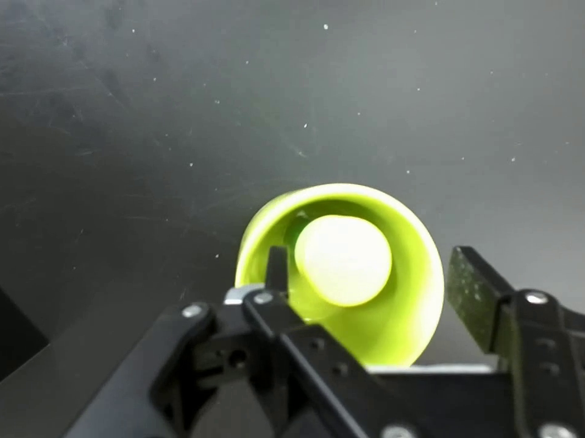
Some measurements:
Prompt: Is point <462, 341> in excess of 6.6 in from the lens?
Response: Yes.

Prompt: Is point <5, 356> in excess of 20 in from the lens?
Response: No.

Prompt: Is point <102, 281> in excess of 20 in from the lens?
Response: No.

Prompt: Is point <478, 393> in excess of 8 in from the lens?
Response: No.

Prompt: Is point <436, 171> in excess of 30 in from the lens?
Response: No.

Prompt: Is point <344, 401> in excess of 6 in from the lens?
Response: No.

